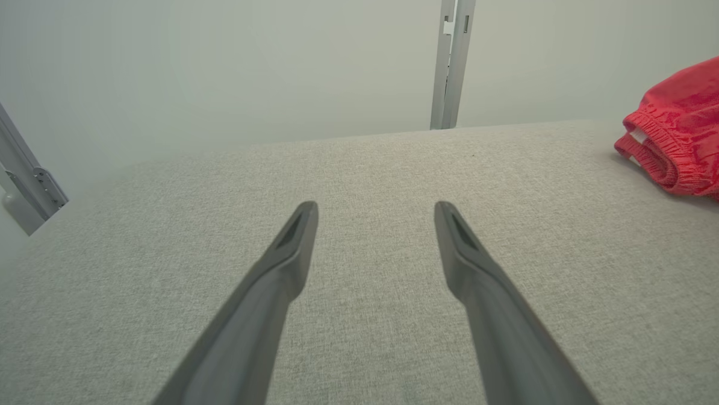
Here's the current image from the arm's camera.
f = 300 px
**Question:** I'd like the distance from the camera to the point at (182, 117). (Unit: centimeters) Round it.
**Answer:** 67 cm

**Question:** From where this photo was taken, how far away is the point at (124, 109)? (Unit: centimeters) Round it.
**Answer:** 64 cm

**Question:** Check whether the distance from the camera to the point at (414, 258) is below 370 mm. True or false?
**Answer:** True

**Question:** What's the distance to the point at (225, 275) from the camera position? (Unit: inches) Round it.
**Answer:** 9 in

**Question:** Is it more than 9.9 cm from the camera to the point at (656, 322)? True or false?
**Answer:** True

